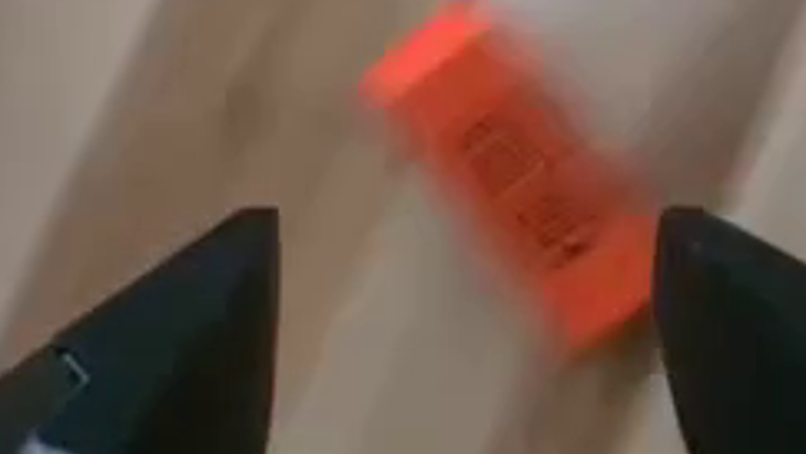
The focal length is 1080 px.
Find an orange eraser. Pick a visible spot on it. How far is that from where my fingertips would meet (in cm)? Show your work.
Where the fingertips would meet: at (492, 267), depth ≈ 11.0 cm
Orange eraser: at (456, 84), depth ≈ 15.1 cm
Forward = object depth - fingertip depth = 15.1 - 11.0 = 4.1 cm
Right of the fingertips ≈ -0.1 cm
Down from the fingertips ≈ -1.8 cm
Distance = √(forward² + right² + down²) = √(4.1² + (-0.1)² + (-1.8)²) = 4.5 cm
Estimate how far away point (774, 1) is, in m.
0.16
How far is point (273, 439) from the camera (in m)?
0.15
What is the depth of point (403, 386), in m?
0.15
